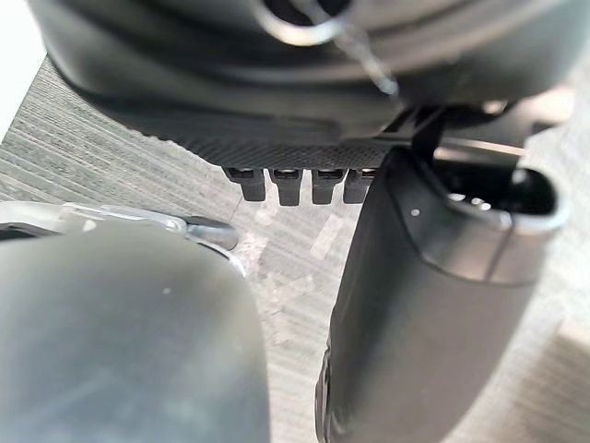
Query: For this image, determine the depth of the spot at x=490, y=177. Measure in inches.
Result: roughly 1.9 inches
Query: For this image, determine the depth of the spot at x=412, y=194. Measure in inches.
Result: roughly 1.9 inches
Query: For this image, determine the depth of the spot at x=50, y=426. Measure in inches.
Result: roughly 3.9 inches
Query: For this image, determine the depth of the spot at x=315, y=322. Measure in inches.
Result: roughly 26.6 inches
